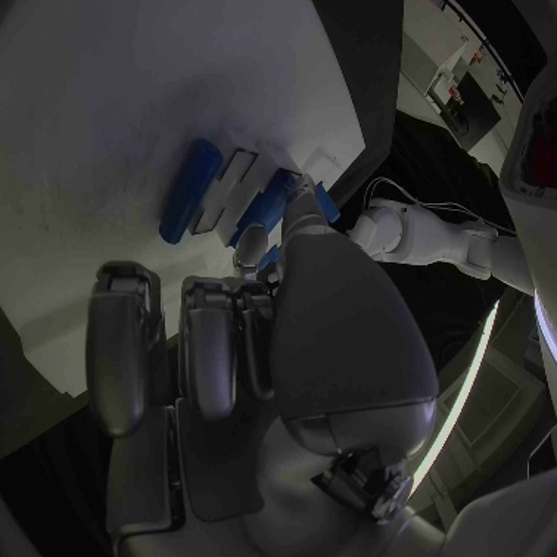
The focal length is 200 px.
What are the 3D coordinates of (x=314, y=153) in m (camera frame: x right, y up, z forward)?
(0.036, 0.098, 0.178)

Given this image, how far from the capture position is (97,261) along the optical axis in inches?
3.24

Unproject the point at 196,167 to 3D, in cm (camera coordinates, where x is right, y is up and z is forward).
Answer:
(-3.9, 4.2, 8.4)

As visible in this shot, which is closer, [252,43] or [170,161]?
[252,43]

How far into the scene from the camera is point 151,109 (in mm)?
52

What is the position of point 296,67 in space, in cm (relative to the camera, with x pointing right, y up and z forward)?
(1.0, 8.9, 8.0)

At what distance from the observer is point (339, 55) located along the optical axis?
3.50 inches

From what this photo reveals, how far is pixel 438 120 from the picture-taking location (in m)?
0.882

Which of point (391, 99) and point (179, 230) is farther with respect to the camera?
point (391, 99)

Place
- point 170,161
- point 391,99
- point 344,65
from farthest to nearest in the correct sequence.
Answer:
point 391,99, point 344,65, point 170,161

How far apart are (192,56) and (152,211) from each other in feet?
0.221

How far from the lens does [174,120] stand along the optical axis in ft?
0.204

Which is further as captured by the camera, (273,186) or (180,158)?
(273,186)

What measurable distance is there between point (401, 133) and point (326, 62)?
1.248 meters

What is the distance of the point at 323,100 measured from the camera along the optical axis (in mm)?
119

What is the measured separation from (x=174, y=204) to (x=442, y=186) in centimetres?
141.4

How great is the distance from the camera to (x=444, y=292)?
0.941 metres

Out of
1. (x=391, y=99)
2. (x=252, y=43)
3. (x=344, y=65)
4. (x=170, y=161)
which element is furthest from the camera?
(x=391, y=99)

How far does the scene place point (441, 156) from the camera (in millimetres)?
888

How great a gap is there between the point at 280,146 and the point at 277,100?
0.125ft

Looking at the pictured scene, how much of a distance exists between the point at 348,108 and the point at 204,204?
150 millimetres

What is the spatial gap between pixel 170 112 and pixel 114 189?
0.117 ft

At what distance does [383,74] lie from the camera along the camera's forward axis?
13.8 centimetres
